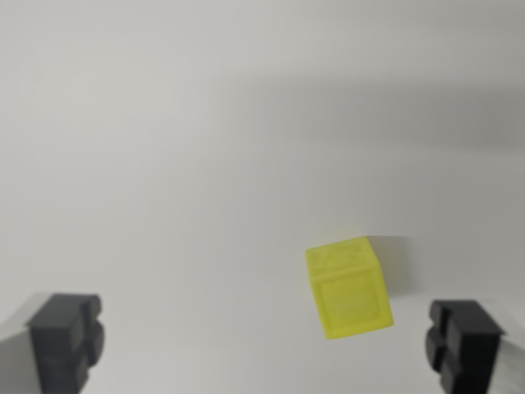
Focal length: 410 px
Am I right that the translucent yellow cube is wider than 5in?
Nope

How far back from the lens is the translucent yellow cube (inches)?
It's about 12.4in away.

